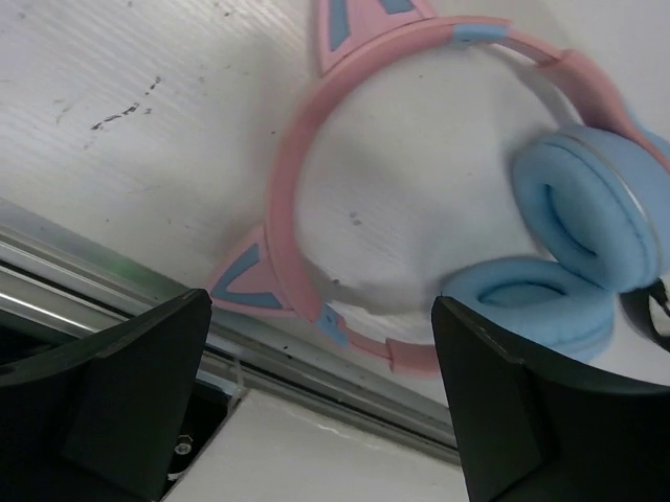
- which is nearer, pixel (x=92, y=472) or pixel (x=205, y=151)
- Looks like pixel (x=92, y=472).
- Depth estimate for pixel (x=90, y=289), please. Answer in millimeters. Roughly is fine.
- That's 221 mm.
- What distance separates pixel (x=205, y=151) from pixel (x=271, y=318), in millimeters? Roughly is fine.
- Roughly 103 mm in a straight line.
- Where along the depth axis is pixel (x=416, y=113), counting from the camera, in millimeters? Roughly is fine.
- Roughly 209 mm from the viewpoint.
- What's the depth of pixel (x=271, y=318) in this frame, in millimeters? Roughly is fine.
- Somewhere near 246 mm.
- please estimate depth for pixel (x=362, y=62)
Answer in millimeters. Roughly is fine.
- Its depth is about 171 mm.
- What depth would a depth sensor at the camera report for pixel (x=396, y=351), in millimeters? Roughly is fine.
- It's 235 mm away.
